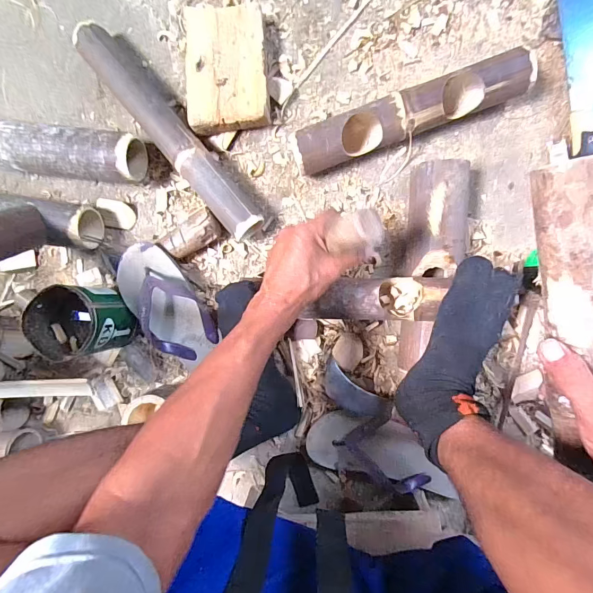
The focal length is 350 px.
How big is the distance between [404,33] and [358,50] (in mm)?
67

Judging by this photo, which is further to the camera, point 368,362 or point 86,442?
point 368,362

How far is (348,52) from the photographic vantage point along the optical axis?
0.518 metres

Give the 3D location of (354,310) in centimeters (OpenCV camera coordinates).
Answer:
(7.8, 1.9, 47.7)

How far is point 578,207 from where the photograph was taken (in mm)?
261

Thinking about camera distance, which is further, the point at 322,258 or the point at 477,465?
the point at 322,258

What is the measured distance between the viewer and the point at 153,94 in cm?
50.8

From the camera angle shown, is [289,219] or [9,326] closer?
[289,219]

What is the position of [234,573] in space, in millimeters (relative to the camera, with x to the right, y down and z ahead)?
(-61, 275, 352)

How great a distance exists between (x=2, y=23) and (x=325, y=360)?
2.392ft

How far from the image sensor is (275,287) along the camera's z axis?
0.384 meters

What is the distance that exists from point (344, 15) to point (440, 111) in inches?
8.29

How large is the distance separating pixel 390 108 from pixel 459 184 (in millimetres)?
134

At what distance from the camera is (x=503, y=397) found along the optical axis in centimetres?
53.0

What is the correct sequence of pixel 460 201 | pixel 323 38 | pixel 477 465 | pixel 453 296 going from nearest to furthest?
pixel 477 465 → pixel 453 296 → pixel 460 201 → pixel 323 38

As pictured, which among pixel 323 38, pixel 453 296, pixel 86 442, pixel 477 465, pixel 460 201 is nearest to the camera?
pixel 477 465

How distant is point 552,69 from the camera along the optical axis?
494 mm

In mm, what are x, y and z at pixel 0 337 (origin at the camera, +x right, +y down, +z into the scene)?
(-498, 69, 597)

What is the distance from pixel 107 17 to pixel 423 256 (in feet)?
1.944

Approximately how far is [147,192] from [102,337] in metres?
0.235

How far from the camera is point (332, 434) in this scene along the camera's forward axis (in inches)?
21.45

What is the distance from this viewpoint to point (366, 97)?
0.522 m

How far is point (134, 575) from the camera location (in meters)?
0.213
